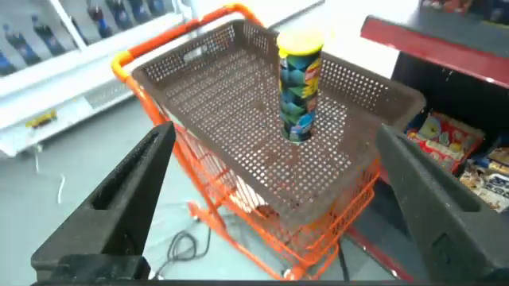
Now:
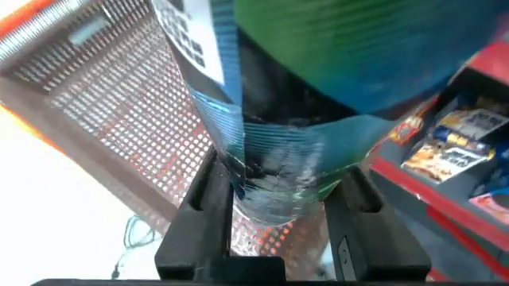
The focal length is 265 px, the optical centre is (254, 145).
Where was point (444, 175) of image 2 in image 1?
[495, 208]
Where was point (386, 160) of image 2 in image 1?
hidden
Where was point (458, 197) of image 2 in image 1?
out of view
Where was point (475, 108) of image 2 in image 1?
out of view
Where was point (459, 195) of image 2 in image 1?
out of view
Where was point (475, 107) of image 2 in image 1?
out of view
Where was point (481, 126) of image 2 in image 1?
out of view
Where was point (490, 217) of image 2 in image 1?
out of view
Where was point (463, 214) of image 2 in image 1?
out of view
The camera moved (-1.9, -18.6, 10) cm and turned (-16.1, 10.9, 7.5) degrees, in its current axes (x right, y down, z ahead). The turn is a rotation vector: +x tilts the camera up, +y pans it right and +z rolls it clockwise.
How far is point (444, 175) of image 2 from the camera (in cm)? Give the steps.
Same point in image 1: (495, 208)
Lens distortion: small
With the camera's turn undone = (495, 208) rotated by (16.1, -10.9, -7.5) degrees = (415, 105)
Shift in y = 105 − 175 = -70 px
Pixels from centre = 105 − 145 = -40 px
Depth = (focal length × move down − pixels from centre × move ahead) / shift = (265 × (-18.6) − (-40) × 10) / (-70) = (-4929 − (-400)) / (-70) = -4529 / (-70) = 64.7 cm
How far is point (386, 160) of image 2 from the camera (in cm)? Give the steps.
Same point in image 1: hidden, so can't triangulate
Depth by eye ≈ 72.6 cm
